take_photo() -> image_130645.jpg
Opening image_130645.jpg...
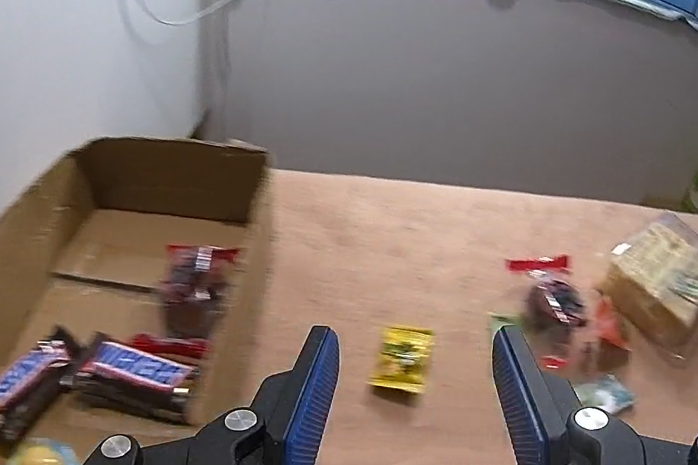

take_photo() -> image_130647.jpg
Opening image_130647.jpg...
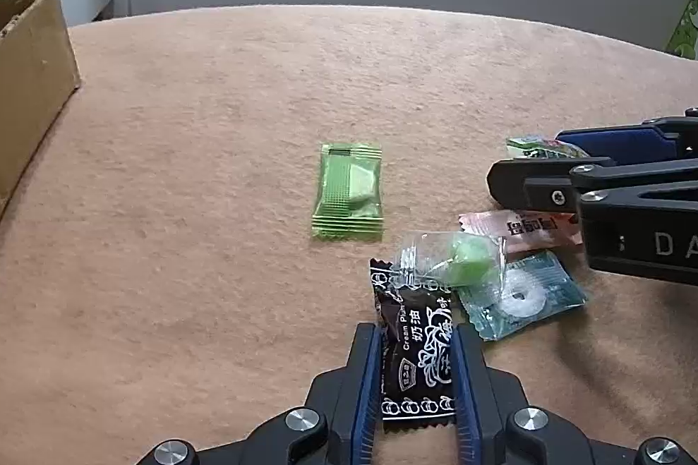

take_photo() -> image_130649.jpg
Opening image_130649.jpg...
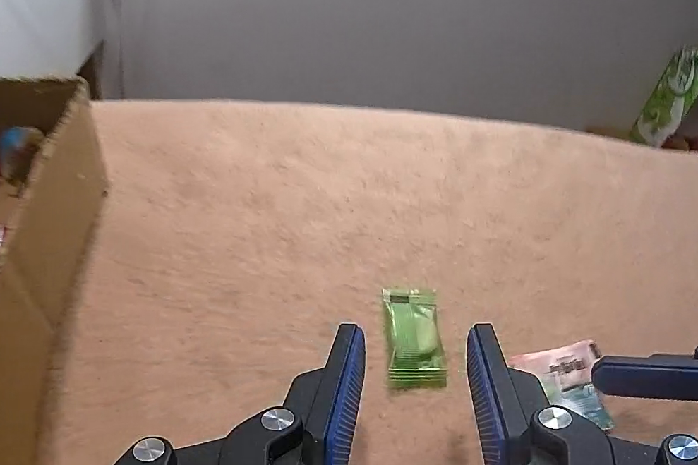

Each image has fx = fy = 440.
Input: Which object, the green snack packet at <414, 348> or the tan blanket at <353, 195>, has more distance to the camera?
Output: The tan blanket is farther.
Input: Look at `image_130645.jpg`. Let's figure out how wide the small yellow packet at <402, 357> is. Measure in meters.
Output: Looks like 0.029m.
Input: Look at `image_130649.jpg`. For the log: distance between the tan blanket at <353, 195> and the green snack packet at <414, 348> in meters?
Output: Roughly 0.094m.
